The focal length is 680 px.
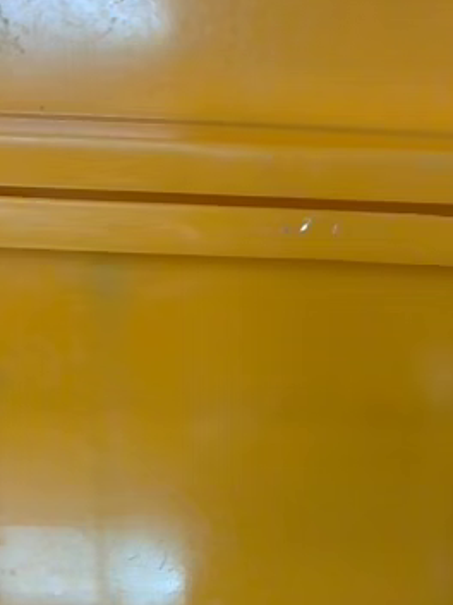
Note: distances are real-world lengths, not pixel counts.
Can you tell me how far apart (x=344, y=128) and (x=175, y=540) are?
0.629 feet

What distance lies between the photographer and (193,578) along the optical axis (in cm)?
30.7

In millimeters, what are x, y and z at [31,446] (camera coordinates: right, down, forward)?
(-85, 63, 289)

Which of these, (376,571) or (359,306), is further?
(376,571)

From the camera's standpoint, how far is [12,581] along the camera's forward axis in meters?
0.306

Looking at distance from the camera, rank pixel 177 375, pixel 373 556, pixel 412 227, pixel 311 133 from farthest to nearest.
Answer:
pixel 373 556 > pixel 177 375 > pixel 311 133 > pixel 412 227

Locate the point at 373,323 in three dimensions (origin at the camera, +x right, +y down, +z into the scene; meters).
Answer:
(0.061, 0.009, 0.278)

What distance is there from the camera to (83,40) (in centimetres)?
25.0

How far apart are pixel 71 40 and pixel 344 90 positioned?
10.1 cm

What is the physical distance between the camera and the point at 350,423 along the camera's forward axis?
289 millimetres

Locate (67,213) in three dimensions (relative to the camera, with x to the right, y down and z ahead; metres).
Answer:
(-0.047, -0.026, 0.202)

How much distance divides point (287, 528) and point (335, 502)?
0.025 m

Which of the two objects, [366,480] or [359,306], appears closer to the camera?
[359,306]

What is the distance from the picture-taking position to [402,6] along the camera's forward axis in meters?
0.249

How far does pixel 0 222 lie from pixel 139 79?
0.084 metres

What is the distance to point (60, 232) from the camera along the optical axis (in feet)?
0.668

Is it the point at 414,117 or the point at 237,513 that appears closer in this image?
the point at 414,117

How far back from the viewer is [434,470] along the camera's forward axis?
29.6cm

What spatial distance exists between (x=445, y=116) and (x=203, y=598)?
23.6 centimetres

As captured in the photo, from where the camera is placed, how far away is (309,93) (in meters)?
0.256

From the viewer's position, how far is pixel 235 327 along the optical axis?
277mm

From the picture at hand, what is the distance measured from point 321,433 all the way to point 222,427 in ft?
0.143

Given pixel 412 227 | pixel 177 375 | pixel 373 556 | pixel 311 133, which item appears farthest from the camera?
pixel 373 556
